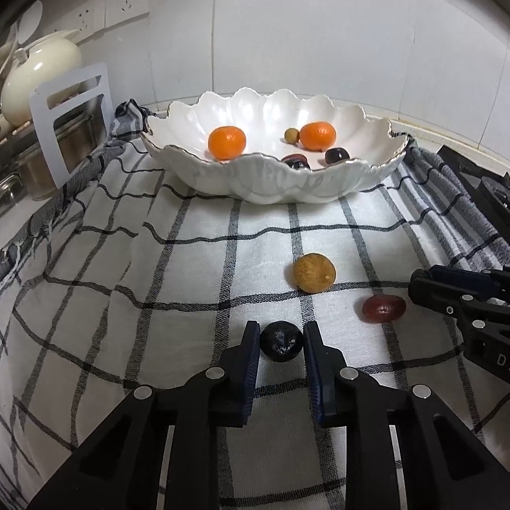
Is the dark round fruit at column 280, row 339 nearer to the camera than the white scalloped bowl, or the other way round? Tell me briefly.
The dark round fruit sits closer.
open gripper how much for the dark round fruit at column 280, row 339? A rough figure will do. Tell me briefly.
It's about 2 centimetres across.
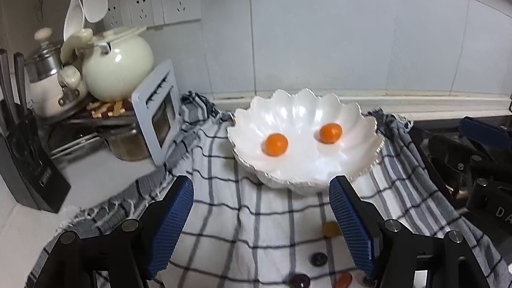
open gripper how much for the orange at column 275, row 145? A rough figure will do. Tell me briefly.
It's about 4 centimetres across.
